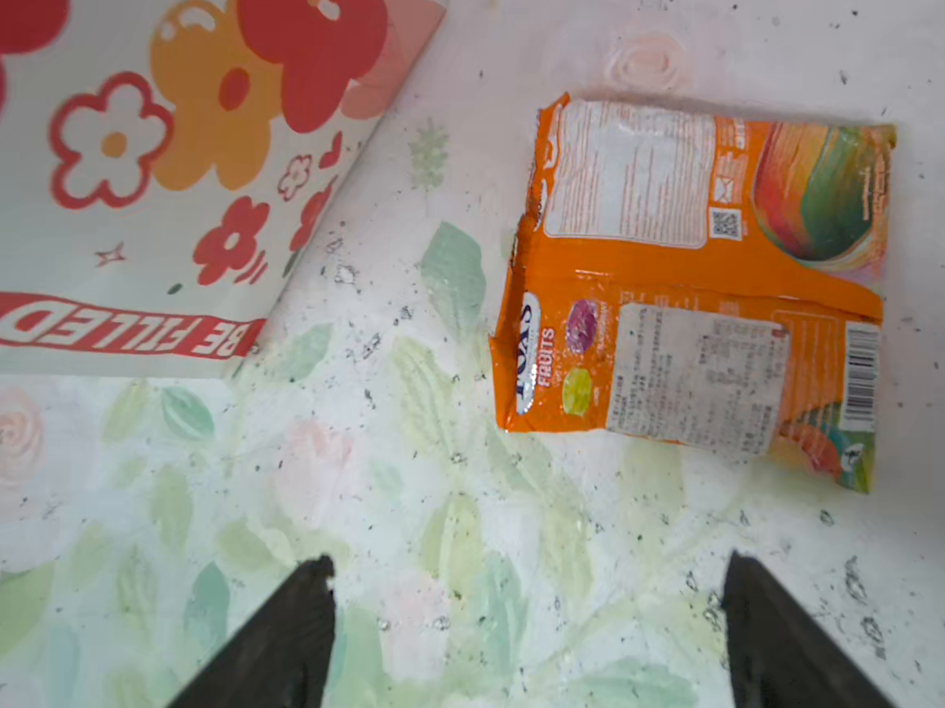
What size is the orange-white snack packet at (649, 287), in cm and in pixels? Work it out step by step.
True size ~ 13.7 cm
Opposite edges: (509, 274), (882, 309)
Size in pixels = sqrt((882 - 509)**2 + (309 - 274)**2) = 375 px
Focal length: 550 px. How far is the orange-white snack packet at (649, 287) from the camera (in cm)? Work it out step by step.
Distance from the camera = focal length * true size / size in pixels = 550 * 13.7 / 375 = 20.1 cm
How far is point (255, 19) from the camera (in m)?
0.16
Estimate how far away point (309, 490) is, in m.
0.25
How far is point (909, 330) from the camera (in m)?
0.22
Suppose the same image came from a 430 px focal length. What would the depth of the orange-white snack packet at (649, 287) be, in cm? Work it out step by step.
Distance from the camera = focal length * true size / size in pixels = 430 * 13.7 / 375 = 15.7 cm
